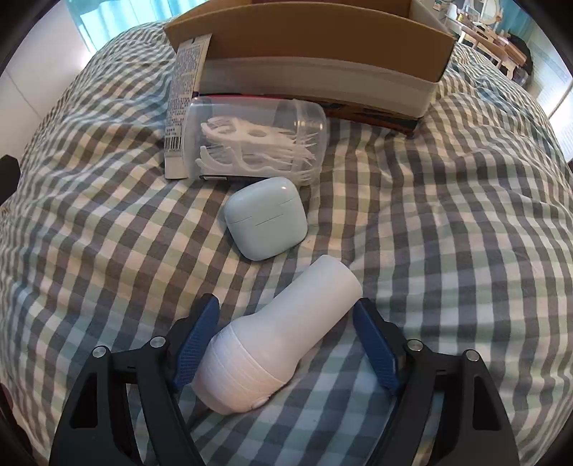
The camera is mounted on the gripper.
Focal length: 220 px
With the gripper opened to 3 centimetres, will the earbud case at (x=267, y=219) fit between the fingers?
no
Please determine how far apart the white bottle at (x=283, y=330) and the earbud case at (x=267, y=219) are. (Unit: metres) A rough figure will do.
roughly 0.07 metres
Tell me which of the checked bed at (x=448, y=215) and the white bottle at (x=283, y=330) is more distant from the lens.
the checked bed
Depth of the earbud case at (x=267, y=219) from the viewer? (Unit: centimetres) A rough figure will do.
roughly 14 centimetres
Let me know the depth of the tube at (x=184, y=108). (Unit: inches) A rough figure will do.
roughly 5 inches
